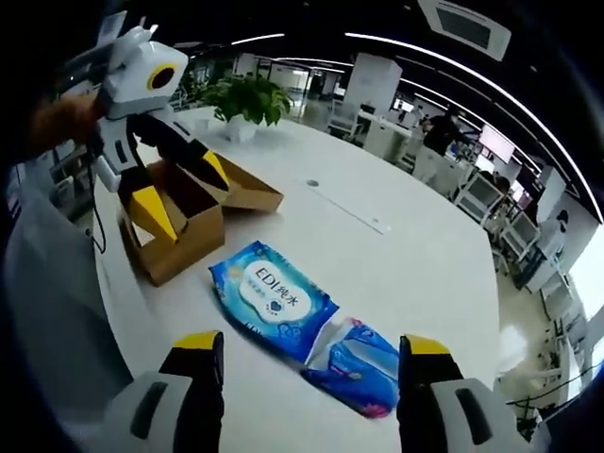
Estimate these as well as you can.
Estimate the distance between the camera and the point at (196, 343). (Unit: mm) Leave out the unit.
79
Which is at a greater distance from the camera, the point at (302, 213) or the point at (250, 140)?
point at (250, 140)
How distant is the point at (250, 140) from the point at (300, 107) in mm? Leave out the unit.
4759
Tell me the distance from the viewpoint to the point at (291, 162). (Unit: mm) Leave out the unit.
648
